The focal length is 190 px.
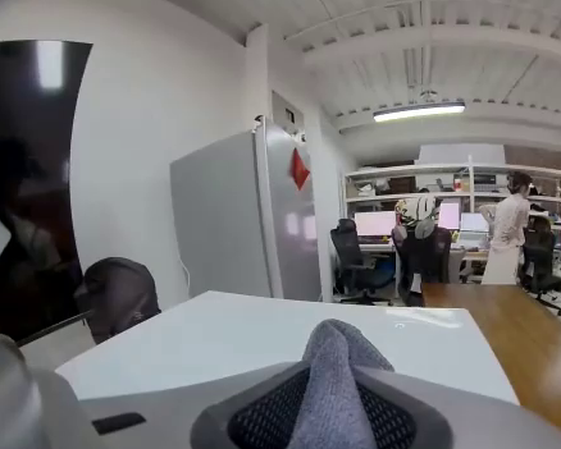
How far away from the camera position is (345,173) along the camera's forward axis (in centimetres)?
321.7

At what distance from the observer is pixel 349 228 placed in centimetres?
224.1

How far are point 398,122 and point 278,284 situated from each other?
358.8cm

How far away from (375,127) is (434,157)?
4.970 feet

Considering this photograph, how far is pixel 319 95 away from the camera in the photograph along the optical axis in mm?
2578

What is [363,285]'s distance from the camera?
1.878m

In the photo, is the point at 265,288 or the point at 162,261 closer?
the point at 265,288

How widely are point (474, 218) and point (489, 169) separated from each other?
3.830ft

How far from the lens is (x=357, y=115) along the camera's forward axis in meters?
2.959

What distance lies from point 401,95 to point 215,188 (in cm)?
301.0

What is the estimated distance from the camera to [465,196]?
2038mm

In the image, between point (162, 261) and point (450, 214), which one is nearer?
point (162, 261)

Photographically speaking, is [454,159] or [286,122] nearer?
[286,122]

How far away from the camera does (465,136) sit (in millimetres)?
2249

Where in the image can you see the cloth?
(329, 411)

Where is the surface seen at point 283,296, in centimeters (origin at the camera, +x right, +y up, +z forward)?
(0.5, -26.6, 69.4)

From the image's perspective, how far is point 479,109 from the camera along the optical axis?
73.57 inches

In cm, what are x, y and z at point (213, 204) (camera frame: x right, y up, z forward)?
(-27.6, 8.8, 81.8)
